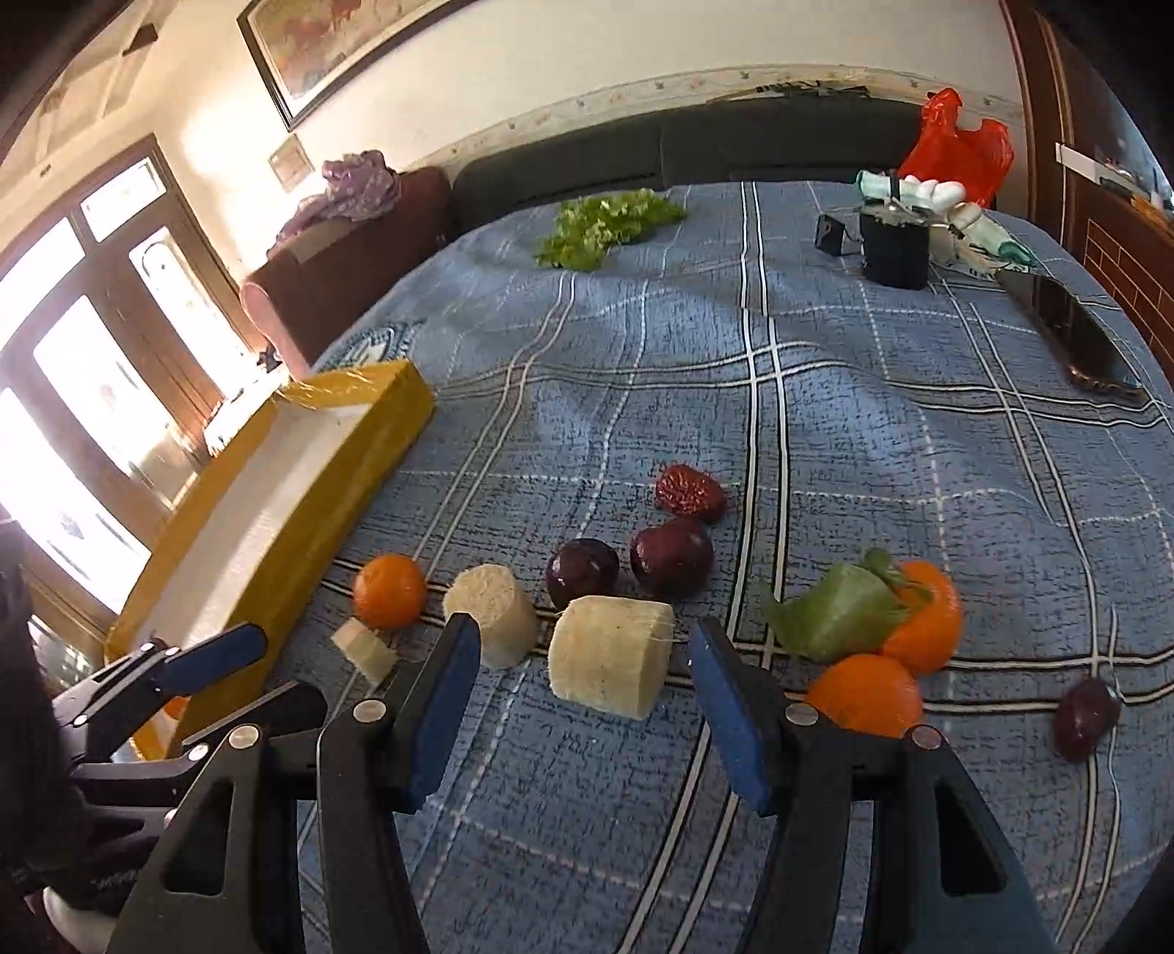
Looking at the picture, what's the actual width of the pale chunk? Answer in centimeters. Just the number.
3.5
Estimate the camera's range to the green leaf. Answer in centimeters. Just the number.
11.5
